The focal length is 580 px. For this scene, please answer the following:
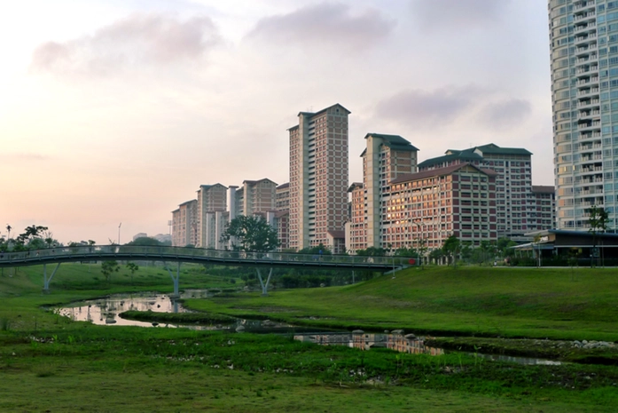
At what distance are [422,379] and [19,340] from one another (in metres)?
27.6

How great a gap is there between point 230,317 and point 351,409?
155 feet

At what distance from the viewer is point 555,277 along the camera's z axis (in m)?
72.8

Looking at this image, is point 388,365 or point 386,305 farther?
point 386,305

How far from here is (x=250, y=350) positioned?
123 feet

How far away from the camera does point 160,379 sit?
87.3 ft

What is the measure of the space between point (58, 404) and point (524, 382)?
803 inches

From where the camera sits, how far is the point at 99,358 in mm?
33156

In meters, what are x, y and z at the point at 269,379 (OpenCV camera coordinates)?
(-1.88, 8.13, 27.48)

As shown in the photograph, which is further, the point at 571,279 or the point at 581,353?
the point at 571,279

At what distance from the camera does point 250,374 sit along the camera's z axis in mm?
28797

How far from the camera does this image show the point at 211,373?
28734 millimetres

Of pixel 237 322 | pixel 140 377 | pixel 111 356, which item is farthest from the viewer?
pixel 237 322

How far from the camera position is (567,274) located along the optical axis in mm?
73250

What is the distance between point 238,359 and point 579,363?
19.4m

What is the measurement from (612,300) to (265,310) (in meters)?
39.6

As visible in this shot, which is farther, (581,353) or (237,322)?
(237,322)

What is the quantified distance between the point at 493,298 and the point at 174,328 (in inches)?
1350

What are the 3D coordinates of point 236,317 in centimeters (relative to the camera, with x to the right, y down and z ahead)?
(-851, 1298, 6844)

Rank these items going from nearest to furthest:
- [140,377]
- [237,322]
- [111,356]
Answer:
1. [140,377]
2. [111,356]
3. [237,322]

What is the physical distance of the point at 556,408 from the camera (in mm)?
22250

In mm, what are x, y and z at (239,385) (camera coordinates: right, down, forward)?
(-3058, 7880, 25844)

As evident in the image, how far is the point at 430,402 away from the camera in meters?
22.9
